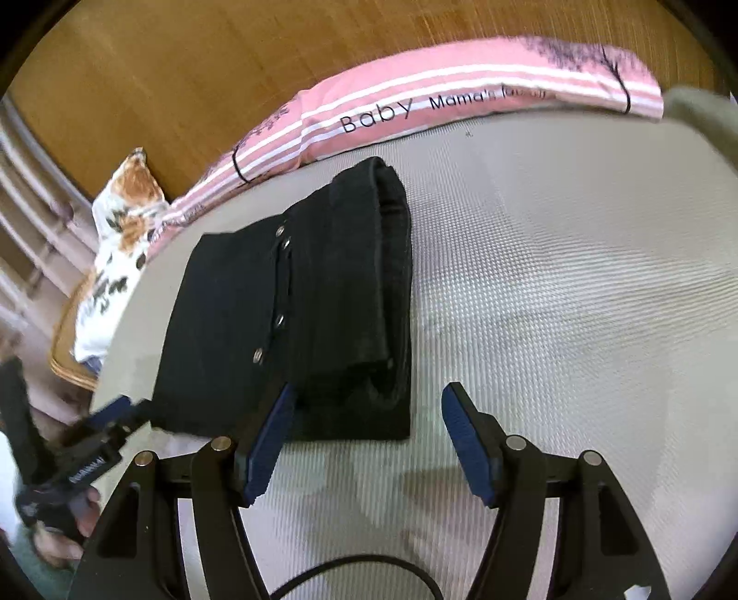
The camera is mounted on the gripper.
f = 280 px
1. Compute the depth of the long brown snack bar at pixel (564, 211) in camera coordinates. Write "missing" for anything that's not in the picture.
missing
